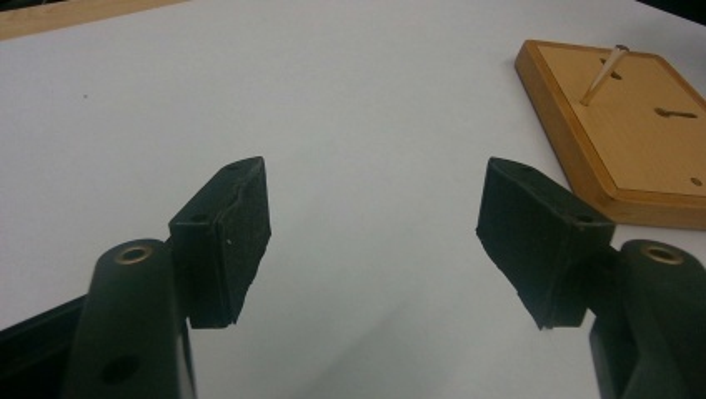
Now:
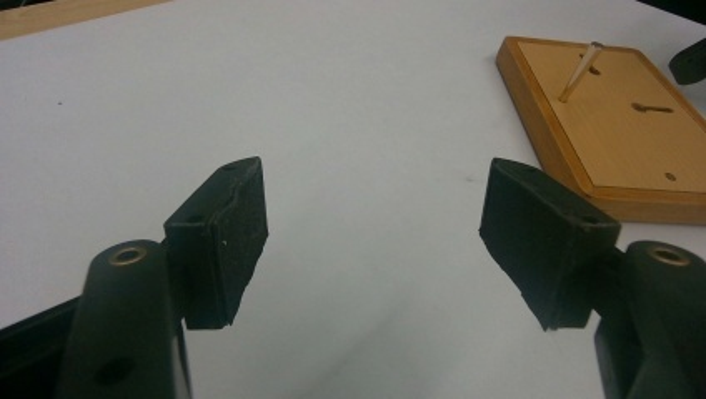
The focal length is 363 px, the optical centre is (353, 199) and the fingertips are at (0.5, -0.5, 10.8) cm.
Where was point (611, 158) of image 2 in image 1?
[635, 162]
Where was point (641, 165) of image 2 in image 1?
[666, 169]
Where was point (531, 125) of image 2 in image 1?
[552, 128]
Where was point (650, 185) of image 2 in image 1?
[675, 189]
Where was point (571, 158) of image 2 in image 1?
[595, 161]
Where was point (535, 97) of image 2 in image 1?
[556, 100]
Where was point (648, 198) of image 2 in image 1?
[674, 202]
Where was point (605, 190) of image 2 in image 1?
[629, 193]
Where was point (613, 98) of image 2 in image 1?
[636, 103]
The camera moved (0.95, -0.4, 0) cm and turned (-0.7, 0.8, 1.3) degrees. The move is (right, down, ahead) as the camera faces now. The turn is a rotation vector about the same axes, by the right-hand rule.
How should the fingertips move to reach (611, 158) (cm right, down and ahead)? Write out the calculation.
Match in image 1: (635, 162)
Lens distortion: small
With the camera's turn undone = (635, 162) rotated by (0.7, -0.8, -1.3) degrees = (626, 152)
Disparity in x = 626 - 611 = 15 px
Pixels from centre = 626 - 353 = 273 px
Depth = (focal length * move right - pixels from centre * move ahead) / disparity = (363 * 0.95 - 273 * 0) / 15 = (344.85 - 0) / 15 = 344.85 / 15 = 23.0 cm
Right of the camera ≈ 16.6 cm
Down from the camera ≈ -2.6 cm
From the fingertips = (right, down, depth) - fingertips = (16.6, -2.6, 23.0) - (0.5, -0.5, 10.8) = (16.1, -2.1, 12.2) cm
Is that point where the fingertips would close? no
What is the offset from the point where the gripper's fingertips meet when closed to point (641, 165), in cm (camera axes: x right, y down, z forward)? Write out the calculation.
Match in image 1: (666, 169)
Lens distortion: small
With the camera's turn undone = (666, 169) rotated by (0.7, -0.8, -1.3) degrees = (657, 158)
Disparity in x = 657 - 641 = 16 px
Pixels from centre = 657 - 353 = 304 px
Depth = (focal length * move right - pixels from centre * move ahead) / disparity = (363 * 0.95 - 304 * 0) / 16 = (344.85 - 0) / 16 = 344.85 / 16 = 21.6 cm
Right of the camera ≈ 17.4 cm
Down from the camera ≈ -2.1 cm
From the fingertips = (right, down, depth) - fingertips = (17.4, -2.1, 21.6) - (0.5, -0.5, 10.8) = (16.9, -1.6, 10.8) cm
Is that point where the fingertips would close? no
